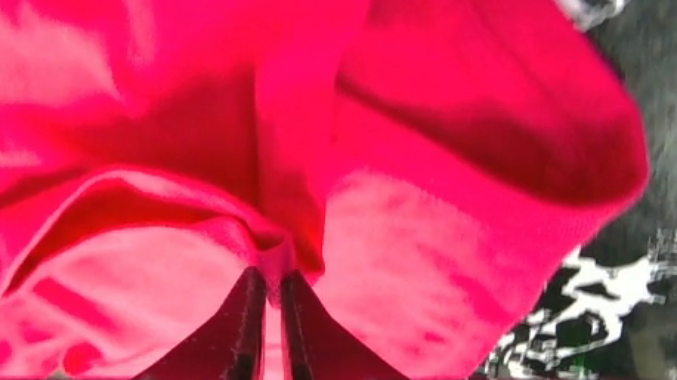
[INFO] the red cloth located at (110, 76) separation from fingertips: 6.3 centimeters.
